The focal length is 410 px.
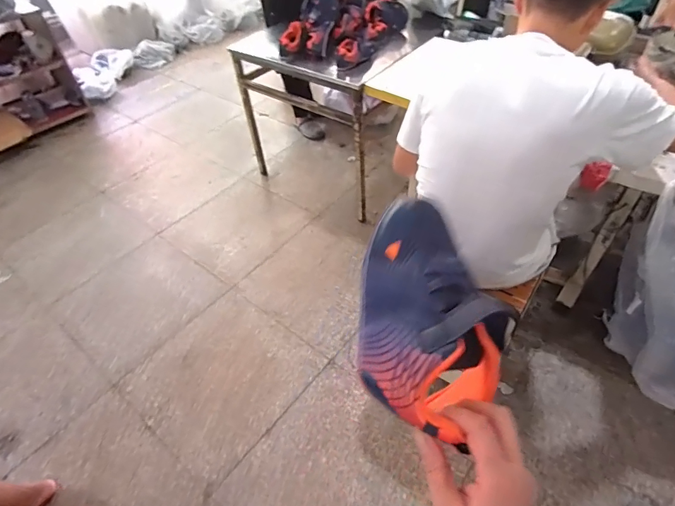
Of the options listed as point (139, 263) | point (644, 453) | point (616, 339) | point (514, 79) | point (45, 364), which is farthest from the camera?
point (139, 263)

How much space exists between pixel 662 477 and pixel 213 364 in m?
1.596

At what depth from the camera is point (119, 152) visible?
257.5 cm

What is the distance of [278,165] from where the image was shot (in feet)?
8.090

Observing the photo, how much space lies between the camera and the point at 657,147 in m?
0.873

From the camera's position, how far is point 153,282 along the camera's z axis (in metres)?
1.925

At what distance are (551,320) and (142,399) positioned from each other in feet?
5.475

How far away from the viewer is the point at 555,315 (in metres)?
1.721

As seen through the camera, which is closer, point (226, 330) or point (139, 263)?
point (226, 330)

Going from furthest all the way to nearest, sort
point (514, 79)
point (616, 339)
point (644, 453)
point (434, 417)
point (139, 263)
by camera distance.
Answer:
point (139, 263)
point (616, 339)
point (644, 453)
point (514, 79)
point (434, 417)

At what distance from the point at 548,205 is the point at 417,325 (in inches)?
28.22

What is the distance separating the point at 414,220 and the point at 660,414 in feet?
5.036

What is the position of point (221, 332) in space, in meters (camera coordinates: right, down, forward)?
(-0.495, 0.342, 1.758)

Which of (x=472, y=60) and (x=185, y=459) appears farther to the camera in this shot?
(x=185, y=459)

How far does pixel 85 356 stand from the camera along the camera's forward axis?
169.5 centimetres

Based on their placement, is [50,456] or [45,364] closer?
[50,456]

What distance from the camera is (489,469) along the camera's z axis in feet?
1.020

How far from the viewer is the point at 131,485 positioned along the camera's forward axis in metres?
1.375

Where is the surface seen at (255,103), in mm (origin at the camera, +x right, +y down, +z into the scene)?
(-552, -1003, 2756)

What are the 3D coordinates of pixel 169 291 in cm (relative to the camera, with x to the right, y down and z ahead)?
(-77.8, 17.7, 189.9)

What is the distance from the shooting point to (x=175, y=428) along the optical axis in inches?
58.09

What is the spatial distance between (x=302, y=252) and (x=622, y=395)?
1.398 metres

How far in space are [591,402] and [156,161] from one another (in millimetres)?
2553
